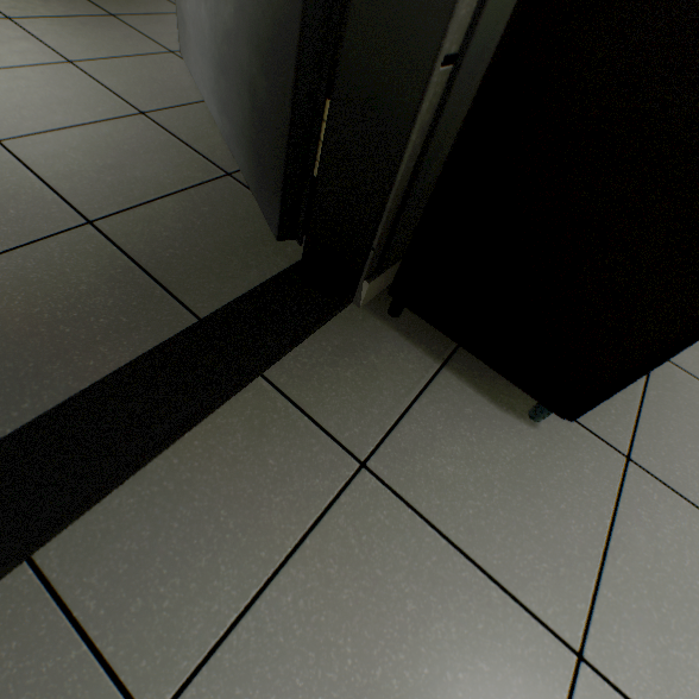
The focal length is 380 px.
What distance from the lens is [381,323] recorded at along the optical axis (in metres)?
1.08

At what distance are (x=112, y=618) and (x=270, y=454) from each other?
1.13 feet

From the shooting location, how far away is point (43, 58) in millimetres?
1524

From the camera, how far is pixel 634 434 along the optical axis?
1.06 m

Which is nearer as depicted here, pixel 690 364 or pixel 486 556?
pixel 486 556

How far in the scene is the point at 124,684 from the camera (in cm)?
55

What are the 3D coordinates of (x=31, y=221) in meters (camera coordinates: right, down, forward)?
(-0.87, -0.35, 1.00)

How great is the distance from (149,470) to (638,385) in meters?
1.34

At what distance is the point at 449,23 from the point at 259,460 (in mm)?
836

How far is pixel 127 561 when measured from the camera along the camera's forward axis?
2.05 feet

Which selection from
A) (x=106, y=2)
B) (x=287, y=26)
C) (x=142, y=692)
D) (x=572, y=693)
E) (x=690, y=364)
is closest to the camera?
(x=142, y=692)

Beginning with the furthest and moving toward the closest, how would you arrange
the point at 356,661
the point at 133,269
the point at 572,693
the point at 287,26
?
the point at 133,269
the point at 287,26
the point at 572,693
the point at 356,661

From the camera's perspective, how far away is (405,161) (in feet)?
2.51

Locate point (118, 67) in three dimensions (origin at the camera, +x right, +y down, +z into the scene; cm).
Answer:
(-104, -127, 163)

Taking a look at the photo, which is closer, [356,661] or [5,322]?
[356,661]

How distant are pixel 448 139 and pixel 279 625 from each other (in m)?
0.99

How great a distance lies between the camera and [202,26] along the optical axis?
52.6 inches

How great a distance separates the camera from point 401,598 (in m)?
0.69

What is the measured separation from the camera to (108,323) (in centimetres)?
87

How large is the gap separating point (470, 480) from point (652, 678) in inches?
17.0

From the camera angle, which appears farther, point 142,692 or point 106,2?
point 106,2

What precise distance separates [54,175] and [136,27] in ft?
4.76

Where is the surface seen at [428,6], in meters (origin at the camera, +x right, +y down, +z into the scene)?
(0.12, -0.55, 0.59)
